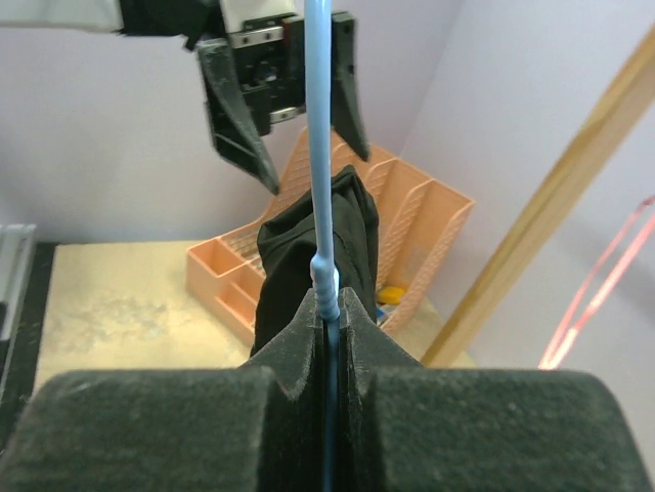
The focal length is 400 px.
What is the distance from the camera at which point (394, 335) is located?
77.0cm

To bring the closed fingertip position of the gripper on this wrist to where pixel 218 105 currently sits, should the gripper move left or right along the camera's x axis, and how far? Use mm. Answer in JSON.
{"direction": "left", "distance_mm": 92}

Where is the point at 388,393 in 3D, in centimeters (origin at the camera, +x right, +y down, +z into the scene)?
(0.4, 1.2, 3.3)

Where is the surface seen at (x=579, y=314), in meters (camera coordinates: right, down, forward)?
(0.363, 0.093, 0.589)

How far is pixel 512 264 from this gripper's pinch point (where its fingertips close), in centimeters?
33.6

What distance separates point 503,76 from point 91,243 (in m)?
0.838

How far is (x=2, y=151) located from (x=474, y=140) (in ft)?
2.650

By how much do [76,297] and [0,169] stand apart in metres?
0.245

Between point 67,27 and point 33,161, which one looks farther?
point 33,161

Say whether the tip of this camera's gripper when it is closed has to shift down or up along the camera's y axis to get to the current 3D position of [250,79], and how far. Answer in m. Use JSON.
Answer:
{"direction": "up", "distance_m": 0.165}

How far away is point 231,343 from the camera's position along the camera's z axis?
65.9cm

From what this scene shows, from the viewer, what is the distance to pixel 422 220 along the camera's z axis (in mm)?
723

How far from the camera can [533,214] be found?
38.5 cm

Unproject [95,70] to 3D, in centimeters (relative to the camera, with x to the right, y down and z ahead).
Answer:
(-36.7, -27.8, 61.0)

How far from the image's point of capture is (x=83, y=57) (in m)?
0.595

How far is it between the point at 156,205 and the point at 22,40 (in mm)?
323

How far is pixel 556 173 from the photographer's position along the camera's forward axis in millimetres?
365

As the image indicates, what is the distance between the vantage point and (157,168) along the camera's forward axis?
2.448 ft

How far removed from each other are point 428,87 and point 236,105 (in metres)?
0.651

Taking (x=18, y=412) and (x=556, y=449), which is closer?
(x=556, y=449)

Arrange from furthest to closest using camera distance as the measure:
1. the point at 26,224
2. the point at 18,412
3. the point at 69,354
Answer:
the point at 26,224 > the point at 69,354 > the point at 18,412

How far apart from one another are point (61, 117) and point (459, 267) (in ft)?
2.449

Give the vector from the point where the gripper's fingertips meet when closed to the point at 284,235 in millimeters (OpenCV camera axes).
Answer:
(-27, -25, 72)

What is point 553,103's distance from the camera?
620 mm

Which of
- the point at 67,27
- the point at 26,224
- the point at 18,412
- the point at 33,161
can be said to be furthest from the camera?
the point at 26,224

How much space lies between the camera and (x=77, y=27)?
326 mm

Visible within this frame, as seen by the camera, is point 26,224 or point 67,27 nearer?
point 67,27
